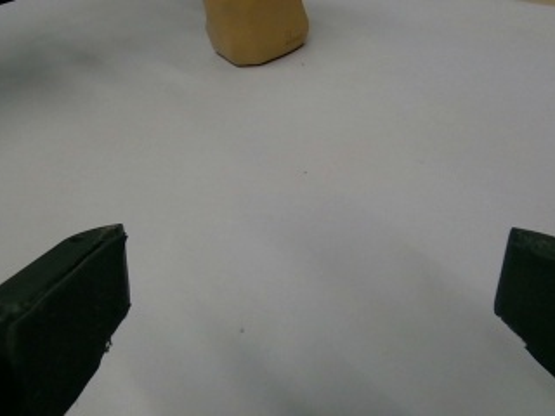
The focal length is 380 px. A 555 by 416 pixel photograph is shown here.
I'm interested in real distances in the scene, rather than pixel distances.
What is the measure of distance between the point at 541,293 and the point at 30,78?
41.1 cm

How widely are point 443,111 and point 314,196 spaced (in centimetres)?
10.8

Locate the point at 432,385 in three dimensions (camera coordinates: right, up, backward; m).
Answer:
(0.055, -0.063, -0.133)

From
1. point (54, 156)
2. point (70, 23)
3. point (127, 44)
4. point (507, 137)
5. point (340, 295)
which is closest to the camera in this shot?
point (340, 295)

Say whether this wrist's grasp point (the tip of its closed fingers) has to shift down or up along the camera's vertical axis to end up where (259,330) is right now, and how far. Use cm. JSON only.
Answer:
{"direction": "down", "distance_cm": 4.2}

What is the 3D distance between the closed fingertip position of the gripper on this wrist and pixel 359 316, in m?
0.060

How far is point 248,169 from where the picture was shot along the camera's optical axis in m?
0.223

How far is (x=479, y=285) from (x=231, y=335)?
0.344 ft

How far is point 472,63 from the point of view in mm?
275

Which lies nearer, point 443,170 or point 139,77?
point 443,170

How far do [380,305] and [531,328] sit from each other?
0.081 m

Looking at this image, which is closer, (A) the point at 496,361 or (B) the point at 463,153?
(A) the point at 496,361

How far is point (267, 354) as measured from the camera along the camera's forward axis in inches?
5.79

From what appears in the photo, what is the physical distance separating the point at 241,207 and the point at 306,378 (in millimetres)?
95

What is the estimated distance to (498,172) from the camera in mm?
199

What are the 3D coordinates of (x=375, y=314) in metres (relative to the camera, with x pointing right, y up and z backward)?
(0.040, -0.043, -0.153)

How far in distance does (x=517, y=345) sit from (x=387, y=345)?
4.7 cm

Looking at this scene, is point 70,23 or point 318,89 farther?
point 70,23

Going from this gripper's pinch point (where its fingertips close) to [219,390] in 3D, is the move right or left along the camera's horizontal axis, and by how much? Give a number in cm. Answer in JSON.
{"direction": "left", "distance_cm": 2.9}

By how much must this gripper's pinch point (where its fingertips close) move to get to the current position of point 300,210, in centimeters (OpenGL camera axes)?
(0.5, 0.7, -8.4)

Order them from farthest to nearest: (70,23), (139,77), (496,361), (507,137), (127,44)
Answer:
(70,23) > (127,44) > (139,77) > (507,137) > (496,361)

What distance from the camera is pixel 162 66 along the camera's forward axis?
0.327 m

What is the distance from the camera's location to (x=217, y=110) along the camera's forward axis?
270 mm

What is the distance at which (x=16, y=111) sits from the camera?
30.4cm

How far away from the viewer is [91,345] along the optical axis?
0.223 ft

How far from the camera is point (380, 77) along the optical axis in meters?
0.276

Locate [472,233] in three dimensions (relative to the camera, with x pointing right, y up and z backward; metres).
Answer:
(0.090, -0.012, -0.174)
